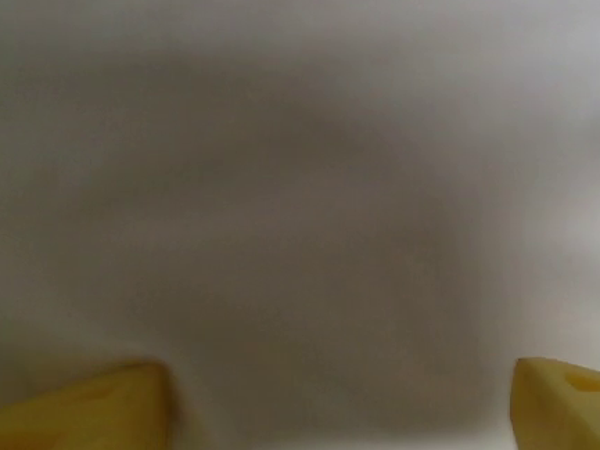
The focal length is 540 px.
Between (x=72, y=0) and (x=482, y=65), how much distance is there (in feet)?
0.246

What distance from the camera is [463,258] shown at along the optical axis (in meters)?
0.102

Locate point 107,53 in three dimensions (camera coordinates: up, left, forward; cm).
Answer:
(3.0, 3.3, 9.3)

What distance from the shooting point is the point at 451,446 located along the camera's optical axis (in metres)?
0.105

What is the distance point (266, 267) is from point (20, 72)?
0.054 meters

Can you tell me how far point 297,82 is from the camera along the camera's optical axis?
3.80 inches

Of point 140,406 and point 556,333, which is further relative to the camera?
point 556,333

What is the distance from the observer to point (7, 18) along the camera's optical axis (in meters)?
0.091

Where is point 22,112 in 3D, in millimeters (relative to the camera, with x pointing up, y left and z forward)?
(19, 47, 93)

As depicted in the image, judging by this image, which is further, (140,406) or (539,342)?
(539,342)

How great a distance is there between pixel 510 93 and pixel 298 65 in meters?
0.041

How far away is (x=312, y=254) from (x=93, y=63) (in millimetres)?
51

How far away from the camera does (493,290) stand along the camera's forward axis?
4.06 inches

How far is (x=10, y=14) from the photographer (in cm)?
9.1

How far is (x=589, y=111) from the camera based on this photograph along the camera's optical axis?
102 mm

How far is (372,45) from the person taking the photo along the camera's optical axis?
9.7 cm

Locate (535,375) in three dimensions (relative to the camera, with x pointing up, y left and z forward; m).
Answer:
(-0.023, -0.036, 0.082)

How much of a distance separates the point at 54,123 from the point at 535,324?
96mm

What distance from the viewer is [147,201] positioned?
0.316ft
